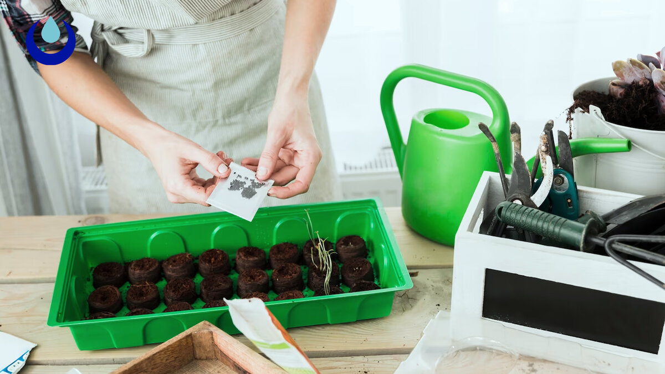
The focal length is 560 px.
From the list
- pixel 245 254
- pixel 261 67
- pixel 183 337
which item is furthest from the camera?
pixel 261 67

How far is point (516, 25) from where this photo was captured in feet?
5.89

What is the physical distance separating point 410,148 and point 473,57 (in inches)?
35.6

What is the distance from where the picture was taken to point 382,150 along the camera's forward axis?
215cm

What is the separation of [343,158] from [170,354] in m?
1.38

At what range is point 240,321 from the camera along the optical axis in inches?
22.6

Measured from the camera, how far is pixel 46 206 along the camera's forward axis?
1.83m

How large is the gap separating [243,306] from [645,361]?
49 cm

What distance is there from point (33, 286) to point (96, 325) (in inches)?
11.1

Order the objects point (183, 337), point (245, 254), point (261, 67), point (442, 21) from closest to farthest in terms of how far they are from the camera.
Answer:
1. point (183, 337)
2. point (245, 254)
3. point (261, 67)
4. point (442, 21)

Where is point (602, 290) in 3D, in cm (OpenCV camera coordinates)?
(32, 12, 66)

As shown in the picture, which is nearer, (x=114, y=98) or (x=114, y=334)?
(x=114, y=334)

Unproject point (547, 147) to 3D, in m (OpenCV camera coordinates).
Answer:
(0.29, -0.05, 0.77)

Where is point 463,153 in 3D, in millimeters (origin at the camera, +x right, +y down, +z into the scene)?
(221, -57, 951)

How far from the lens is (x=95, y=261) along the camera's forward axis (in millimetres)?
1050

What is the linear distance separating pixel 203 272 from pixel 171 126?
424 millimetres

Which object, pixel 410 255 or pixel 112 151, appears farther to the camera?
pixel 112 151

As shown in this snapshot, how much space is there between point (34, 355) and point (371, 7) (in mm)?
1382

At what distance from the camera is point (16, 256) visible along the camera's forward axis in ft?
3.59

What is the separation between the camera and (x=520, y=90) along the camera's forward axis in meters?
1.89

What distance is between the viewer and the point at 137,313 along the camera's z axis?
0.87 meters

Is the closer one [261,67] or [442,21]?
[261,67]

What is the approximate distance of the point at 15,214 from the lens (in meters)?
1.70
